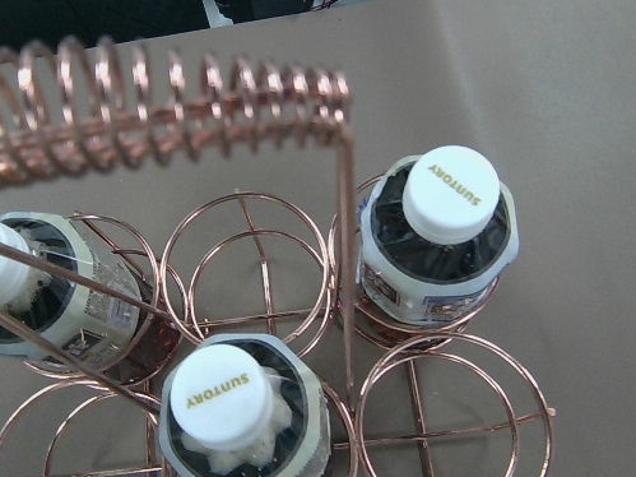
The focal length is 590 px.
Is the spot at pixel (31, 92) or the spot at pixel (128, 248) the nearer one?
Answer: the spot at pixel (31, 92)
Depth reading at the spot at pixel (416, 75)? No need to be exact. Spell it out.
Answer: four hundred seventy millimetres
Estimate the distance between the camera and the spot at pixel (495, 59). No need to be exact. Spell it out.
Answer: four hundred seventy-three millimetres
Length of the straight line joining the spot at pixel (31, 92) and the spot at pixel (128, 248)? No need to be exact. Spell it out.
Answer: three hundred thirty-eight millimetres
